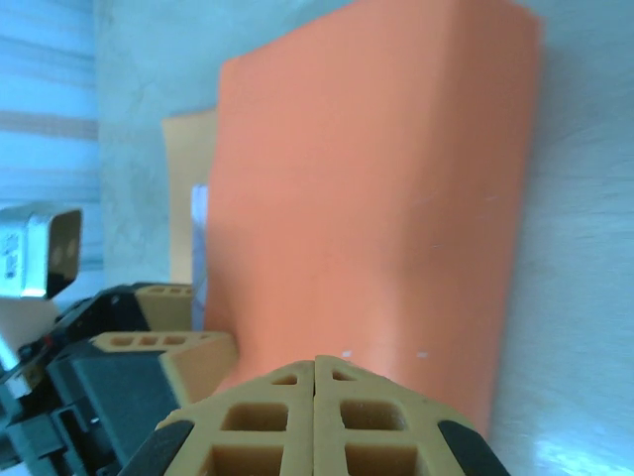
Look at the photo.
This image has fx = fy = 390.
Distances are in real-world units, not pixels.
1. Give an estimate of the distance between point (302, 331) and point (417, 354).
~5.3cm.
2. Tell me how far into the scene point (176, 357) sits, measured from the camera.
~16.8cm.
3. Point (45, 286) further away than point (464, 336)?
Yep.
4. I'd like to know the distance between point (199, 176) and point (544, 73).
~29.3cm.
